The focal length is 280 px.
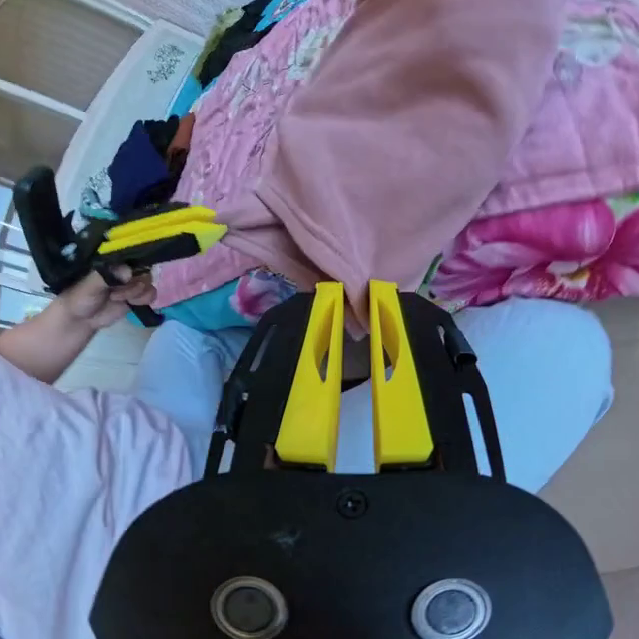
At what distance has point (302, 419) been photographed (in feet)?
0.231

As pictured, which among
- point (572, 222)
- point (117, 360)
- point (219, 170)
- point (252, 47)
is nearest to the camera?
point (572, 222)

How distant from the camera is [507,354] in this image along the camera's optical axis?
0.703 feet

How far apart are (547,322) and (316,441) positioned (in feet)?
0.815

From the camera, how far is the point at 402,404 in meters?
0.070

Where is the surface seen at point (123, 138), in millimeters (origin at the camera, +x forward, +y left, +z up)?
(1215, 1181, 985)

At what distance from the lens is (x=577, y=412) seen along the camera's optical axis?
18.1cm

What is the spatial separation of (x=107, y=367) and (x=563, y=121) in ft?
6.444

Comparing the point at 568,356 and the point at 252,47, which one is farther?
the point at 252,47

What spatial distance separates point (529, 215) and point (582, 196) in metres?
0.049

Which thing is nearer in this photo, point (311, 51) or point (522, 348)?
point (522, 348)

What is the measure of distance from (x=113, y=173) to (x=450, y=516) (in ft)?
4.090

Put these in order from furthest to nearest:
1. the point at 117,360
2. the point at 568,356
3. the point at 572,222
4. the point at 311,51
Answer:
1. the point at 117,360
2. the point at 311,51
3. the point at 568,356
4. the point at 572,222

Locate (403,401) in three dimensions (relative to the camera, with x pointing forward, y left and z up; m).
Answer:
(0.071, -0.022, -0.022)

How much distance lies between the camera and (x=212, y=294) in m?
0.540

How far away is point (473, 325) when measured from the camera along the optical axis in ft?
0.802

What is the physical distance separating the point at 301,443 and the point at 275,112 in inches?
22.46

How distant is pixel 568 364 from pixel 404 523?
250 millimetres

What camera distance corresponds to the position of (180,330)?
0.686 metres

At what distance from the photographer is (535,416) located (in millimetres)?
192

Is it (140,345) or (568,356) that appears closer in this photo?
(568,356)

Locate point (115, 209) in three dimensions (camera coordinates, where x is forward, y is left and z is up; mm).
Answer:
(806, 727, 355)

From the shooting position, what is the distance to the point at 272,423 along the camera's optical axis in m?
0.070
